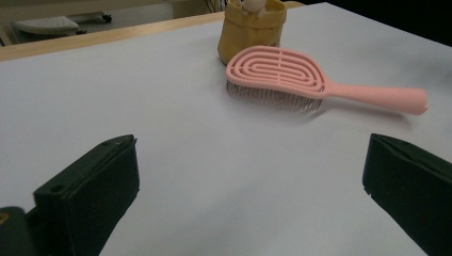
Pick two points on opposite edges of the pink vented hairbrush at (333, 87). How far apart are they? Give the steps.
True size: about 22.0 cm
Endpoints: (228, 65), (427, 108)
Apparent size = sqrt((427 - 228)^2 + (108 - 65)^2) = 204 px
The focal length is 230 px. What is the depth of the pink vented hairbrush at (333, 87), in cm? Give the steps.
Depth = focal length * true size / apparent size = 230 * 22.0 / 204 = 24.8 cm
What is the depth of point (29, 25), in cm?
145.4
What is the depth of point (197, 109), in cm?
24.7
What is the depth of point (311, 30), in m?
0.457
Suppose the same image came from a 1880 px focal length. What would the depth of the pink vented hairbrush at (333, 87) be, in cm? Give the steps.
Depth = focal length * true size / apparent size = 1880 * 22.0 / 204 = 202.7 cm
